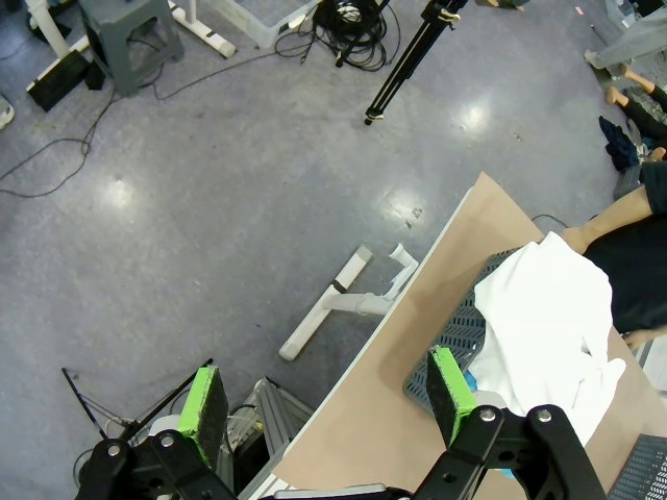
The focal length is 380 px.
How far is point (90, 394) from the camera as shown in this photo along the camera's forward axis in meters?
1.157

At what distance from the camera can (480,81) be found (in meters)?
1.732

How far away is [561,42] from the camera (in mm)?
2030

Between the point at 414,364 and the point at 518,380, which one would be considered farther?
the point at 414,364

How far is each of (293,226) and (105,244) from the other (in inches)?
28.54

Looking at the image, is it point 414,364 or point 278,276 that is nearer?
point 414,364

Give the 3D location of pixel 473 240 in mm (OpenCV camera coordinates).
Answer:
(232, -23, 595)

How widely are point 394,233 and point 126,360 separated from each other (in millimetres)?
1159

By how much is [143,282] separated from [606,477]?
1598mm

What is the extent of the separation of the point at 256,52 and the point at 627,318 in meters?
1.663

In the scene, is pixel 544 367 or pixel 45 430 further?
pixel 45 430

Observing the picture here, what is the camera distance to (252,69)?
4.701 feet

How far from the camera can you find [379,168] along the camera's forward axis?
1525 mm

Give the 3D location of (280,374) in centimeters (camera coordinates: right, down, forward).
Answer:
(-19.6, 45.0, 135.2)

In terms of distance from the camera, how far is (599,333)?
0.481 meters

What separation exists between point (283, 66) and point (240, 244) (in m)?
0.787

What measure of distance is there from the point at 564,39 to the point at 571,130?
0.845 m

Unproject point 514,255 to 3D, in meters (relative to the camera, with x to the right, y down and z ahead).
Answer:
(0.221, 0.002, 0.424)

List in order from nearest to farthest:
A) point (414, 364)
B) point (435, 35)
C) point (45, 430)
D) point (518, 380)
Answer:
point (518, 380)
point (414, 364)
point (435, 35)
point (45, 430)

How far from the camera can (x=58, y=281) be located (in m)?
1.167

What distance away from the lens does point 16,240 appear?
3.691 feet

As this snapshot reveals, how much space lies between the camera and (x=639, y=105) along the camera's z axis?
6.873 feet

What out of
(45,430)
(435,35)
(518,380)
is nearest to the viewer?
(518,380)
